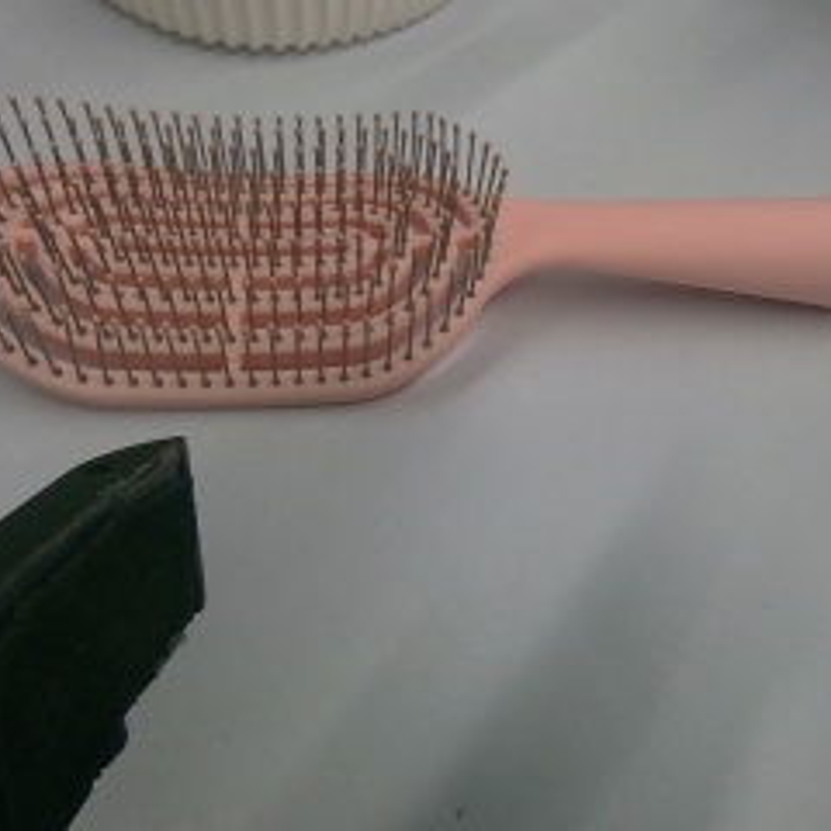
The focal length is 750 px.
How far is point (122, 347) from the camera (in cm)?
16.0
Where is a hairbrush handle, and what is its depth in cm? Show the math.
Pixel: (811, 251)
Edge pixels: (699, 202), (699, 285)
Span in the image = 285 - 202 = 83 px
True span ~ 2.1 cm
Distance = focal length * true span / span in the image = 750 * 2.1 / 83 = 19.0 cm
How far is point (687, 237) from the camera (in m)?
0.187
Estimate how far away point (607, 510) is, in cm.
16.9
